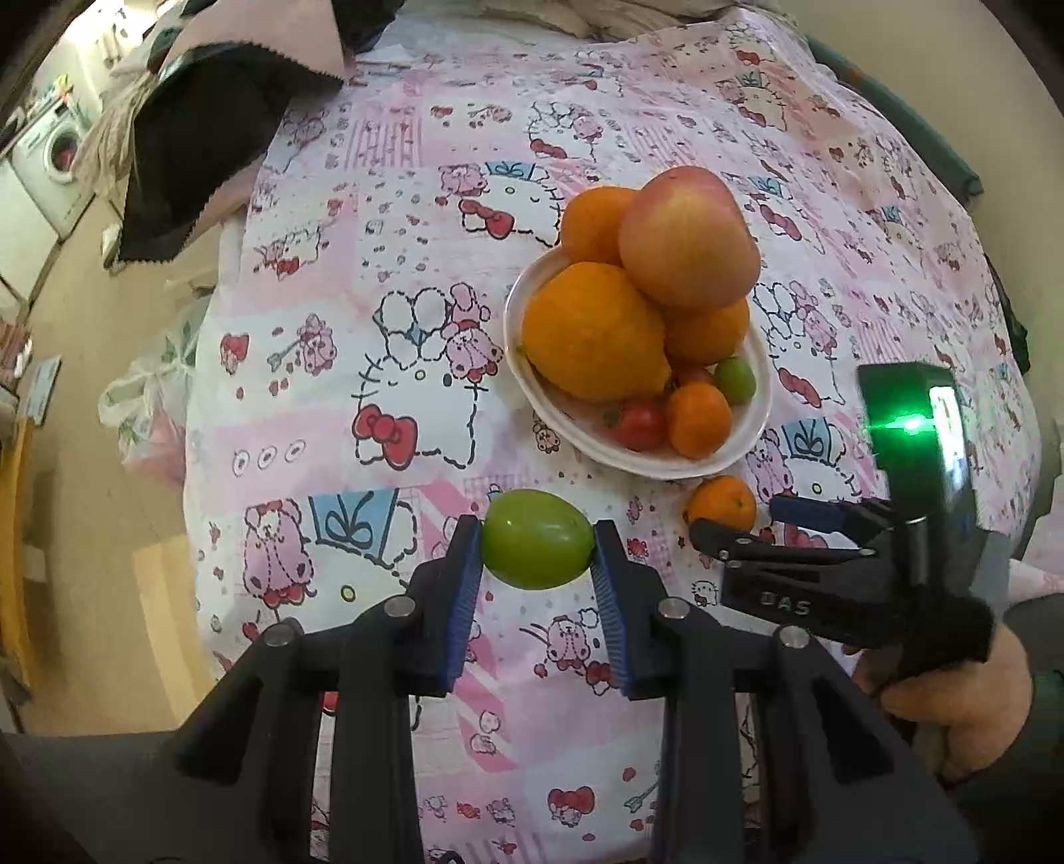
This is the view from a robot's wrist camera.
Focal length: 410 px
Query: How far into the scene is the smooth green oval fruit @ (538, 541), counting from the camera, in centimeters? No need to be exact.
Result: The depth is 11 centimeters.
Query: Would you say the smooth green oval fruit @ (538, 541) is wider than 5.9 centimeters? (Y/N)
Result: N.
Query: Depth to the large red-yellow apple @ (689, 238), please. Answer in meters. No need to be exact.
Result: The depth is 0.17 meters.
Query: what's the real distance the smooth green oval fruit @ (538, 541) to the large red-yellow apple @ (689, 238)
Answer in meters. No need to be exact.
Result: Best guess: 0.15 meters.
